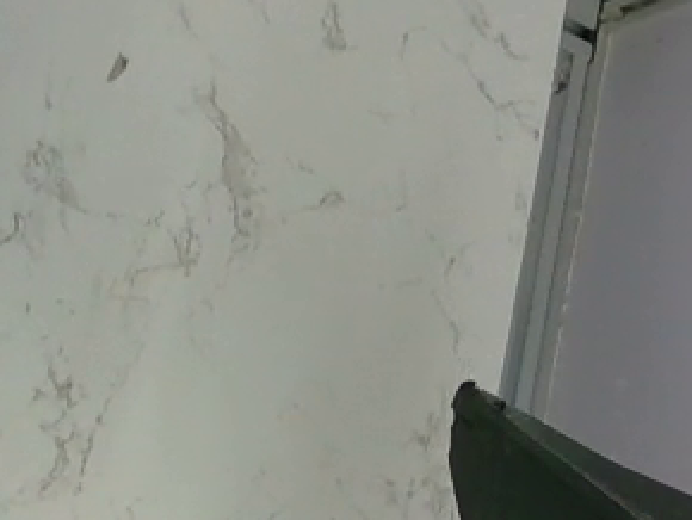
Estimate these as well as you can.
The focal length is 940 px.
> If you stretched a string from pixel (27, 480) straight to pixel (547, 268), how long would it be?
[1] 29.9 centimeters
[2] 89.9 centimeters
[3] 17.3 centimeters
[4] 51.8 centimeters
[1] 29.9 centimeters
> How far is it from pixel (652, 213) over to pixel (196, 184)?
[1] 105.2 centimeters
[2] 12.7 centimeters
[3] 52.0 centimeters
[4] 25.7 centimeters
[4] 25.7 centimeters
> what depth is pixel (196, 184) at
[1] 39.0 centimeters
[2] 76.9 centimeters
[1] 39.0 centimeters
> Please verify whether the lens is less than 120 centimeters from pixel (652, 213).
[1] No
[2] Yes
[2] Yes
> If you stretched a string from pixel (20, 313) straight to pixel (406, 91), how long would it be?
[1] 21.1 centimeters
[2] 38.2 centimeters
[1] 21.1 centimeters
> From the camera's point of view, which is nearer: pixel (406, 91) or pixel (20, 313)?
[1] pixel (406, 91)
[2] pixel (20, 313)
[2] pixel (20, 313)
